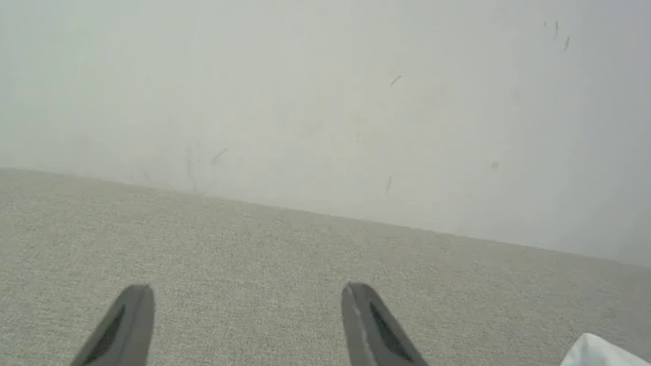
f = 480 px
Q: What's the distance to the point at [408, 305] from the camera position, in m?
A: 0.339 m
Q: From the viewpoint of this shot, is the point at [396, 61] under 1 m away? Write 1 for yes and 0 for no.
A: 1
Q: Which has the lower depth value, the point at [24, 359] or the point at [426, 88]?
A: the point at [24, 359]
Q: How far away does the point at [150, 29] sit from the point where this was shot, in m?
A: 0.559 m
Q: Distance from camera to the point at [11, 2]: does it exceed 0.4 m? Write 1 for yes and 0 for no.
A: 1
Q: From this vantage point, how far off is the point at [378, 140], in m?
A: 0.629 m
